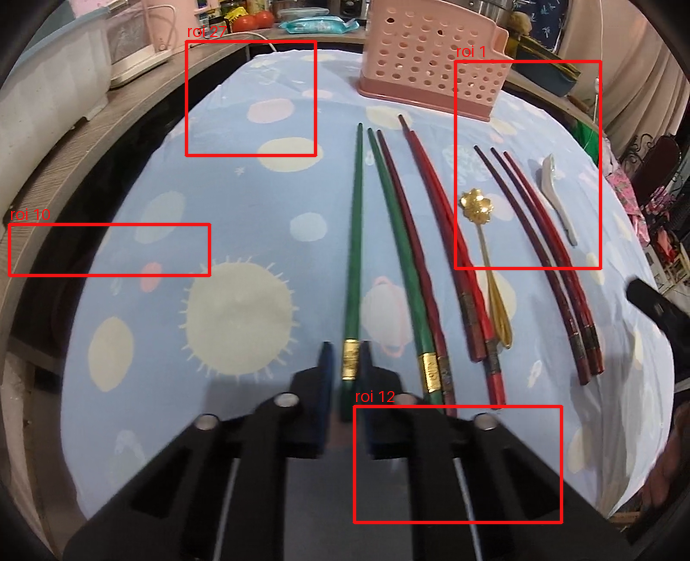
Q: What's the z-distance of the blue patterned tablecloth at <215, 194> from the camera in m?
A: about 0.167 m
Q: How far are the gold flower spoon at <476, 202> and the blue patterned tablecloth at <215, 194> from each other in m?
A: about 0.188 m
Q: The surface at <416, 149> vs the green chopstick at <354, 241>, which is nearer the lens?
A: the green chopstick at <354, 241>
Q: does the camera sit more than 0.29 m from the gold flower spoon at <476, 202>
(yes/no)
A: no
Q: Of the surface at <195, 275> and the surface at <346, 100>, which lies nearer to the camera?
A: the surface at <195, 275>
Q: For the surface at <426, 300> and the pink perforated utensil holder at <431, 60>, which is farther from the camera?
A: the pink perforated utensil holder at <431, 60>
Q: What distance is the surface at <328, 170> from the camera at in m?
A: about 0.185 m
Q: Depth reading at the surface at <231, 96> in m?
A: about 0.247 m
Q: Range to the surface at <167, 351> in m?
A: about 0.115 m
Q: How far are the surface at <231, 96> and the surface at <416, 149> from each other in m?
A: about 0.235 m
